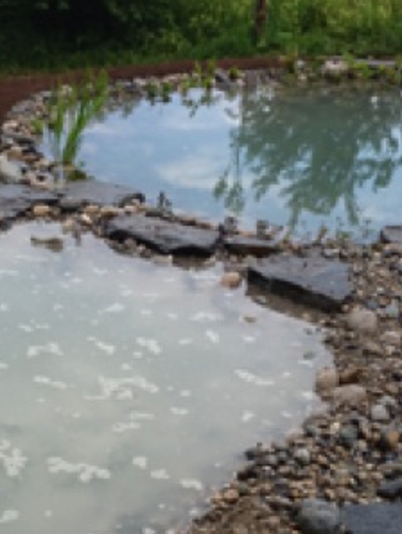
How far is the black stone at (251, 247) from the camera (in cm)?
555.5
